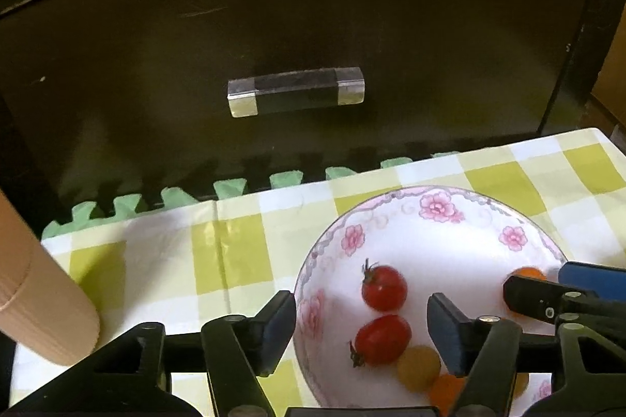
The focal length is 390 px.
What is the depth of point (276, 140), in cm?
28.4
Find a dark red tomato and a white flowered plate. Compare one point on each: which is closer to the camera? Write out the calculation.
Dark red tomato: pixel (383, 339), depth ≈ 20.5 cm
White flowered plate: pixel (458, 244), depth ≈ 26.6 cm
Depths: 20.5 < 26.6
Closer: dark red tomato
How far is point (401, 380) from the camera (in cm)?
20.0
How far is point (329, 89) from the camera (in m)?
0.24
